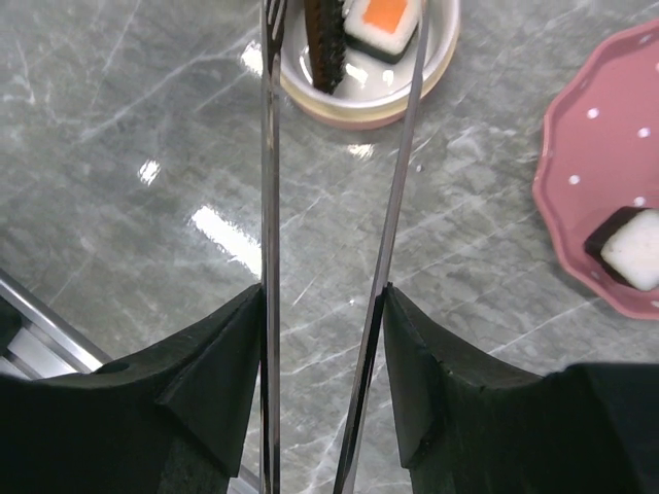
The side of the image the pink plate at [597, 154] must move toward to reach the orange-topped food block at [383, 19] is the left.
For the pink plate at [597, 154] versus the orange-topped food block at [383, 19] in the camera frame, the vertical direction is down.
